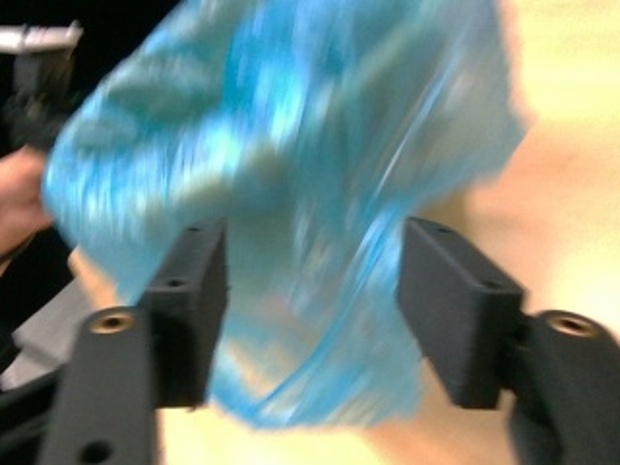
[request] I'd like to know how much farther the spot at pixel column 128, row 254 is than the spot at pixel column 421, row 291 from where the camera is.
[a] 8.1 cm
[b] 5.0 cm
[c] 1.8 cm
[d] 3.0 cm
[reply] a
